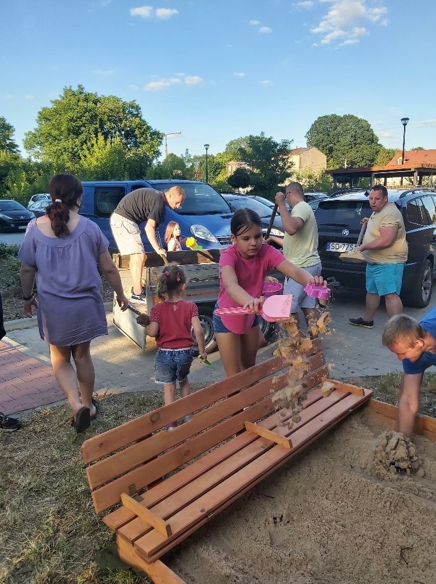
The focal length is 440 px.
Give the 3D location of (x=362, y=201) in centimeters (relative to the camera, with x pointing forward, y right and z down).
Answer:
(726, 237, -149)

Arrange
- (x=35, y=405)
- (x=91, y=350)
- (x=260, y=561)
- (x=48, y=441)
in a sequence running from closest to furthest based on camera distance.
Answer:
1. (x=260, y=561)
2. (x=48, y=441)
3. (x=35, y=405)
4. (x=91, y=350)

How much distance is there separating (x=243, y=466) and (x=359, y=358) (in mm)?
2953

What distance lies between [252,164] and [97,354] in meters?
25.4

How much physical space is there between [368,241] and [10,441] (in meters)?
4.54

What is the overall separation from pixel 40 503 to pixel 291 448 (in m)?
1.61

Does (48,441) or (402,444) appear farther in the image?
(48,441)

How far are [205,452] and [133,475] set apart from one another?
2.77ft

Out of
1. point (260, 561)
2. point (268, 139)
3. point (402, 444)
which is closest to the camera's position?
point (260, 561)

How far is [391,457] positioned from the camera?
9.20 feet

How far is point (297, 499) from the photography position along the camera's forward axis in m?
2.66

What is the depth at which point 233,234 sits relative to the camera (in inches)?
119

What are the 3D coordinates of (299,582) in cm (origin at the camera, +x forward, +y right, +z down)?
(206, 38, 135)

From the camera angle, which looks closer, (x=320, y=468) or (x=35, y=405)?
(x=320, y=468)

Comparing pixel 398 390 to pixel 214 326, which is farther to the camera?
pixel 398 390

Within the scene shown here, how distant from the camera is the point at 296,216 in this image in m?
5.03

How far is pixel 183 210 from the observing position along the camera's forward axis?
7559 millimetres

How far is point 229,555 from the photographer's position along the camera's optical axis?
2.22 metres

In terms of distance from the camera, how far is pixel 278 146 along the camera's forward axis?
28.7 metres

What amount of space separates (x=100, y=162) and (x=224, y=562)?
26.6 metres

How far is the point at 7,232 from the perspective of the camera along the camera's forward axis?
20.4 metres

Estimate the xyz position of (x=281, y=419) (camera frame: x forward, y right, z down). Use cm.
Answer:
(319, 46, 92)

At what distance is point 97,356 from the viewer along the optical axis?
541cm
